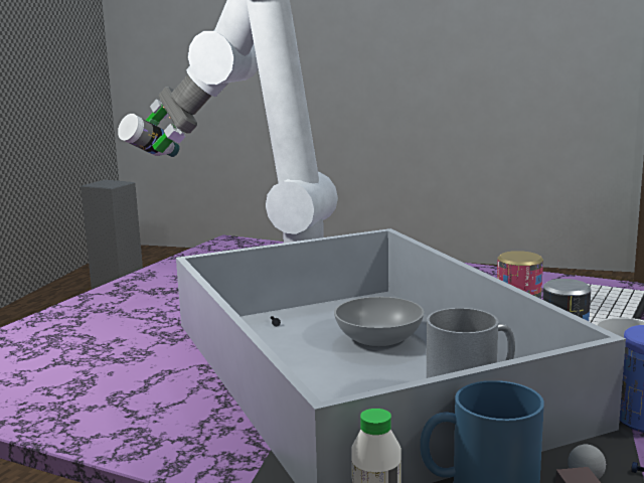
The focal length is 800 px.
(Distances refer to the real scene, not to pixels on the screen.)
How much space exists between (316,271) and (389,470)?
0.67 meters

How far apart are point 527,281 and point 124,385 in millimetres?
646

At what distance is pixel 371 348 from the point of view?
123.2 cm

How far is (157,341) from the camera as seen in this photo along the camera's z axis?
4.252ft

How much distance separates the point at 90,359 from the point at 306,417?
0.54 metres

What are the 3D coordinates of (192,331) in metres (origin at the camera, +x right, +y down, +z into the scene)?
(-0.206, 0.143, 1.280)

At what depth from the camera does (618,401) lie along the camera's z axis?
3.152ft

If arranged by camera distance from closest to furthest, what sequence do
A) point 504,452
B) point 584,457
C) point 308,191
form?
1. point 504,452
2. point 584,457
3. point 308,191

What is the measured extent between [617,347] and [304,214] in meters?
0.66

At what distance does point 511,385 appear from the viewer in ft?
2.82

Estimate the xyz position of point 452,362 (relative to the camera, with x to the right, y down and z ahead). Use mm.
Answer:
(163, 151, 994)

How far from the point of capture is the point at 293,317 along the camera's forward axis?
1373mm

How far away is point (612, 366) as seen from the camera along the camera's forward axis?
0.94 meters

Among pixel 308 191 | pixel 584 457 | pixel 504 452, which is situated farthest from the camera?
pixel 308 191

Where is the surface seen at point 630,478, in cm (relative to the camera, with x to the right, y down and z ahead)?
(33.9, 26.0, 86.9)

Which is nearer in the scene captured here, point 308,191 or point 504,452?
point 504,452

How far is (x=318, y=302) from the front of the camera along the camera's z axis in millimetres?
1439

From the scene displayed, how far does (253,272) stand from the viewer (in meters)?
1.38

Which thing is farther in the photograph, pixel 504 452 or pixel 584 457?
pixel 584 457

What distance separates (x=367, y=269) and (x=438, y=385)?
626 millimetres

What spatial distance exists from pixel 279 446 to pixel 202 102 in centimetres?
83.9

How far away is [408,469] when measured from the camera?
85.7cm
